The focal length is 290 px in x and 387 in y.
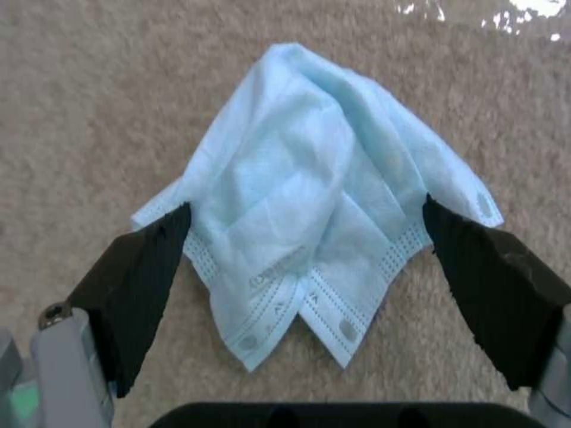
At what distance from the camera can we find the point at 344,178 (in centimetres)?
11.1

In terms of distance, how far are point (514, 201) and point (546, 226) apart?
1.6 cm

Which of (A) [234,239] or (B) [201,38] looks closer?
(A) [234,239]

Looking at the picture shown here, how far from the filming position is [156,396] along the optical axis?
0.434ft

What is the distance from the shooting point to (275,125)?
0.11 m

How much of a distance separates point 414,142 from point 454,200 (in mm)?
22

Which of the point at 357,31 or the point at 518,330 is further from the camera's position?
the point at 357,31

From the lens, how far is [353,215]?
11.7cm

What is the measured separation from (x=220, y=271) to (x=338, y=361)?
0.06 m

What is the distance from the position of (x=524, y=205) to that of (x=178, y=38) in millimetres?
176

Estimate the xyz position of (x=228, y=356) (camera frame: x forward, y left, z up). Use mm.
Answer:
(133, 27, -50)

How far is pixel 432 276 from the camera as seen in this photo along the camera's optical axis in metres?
0.13

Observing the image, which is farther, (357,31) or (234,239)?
(357,31)

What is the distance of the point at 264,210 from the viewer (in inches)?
4.38

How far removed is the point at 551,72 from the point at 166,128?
0.605ft

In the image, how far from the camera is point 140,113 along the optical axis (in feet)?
0.46

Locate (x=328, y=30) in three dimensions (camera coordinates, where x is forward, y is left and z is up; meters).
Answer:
(0.141, -0.020, 0.067)

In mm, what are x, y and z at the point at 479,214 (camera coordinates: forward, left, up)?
(108, -72, -1)

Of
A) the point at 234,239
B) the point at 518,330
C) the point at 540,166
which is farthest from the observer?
the point at 540,166

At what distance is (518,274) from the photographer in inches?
3.05

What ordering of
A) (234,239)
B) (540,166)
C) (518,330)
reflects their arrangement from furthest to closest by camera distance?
(540,166), (234,239), (518,330)

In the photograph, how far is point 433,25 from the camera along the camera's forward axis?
0.459 feet
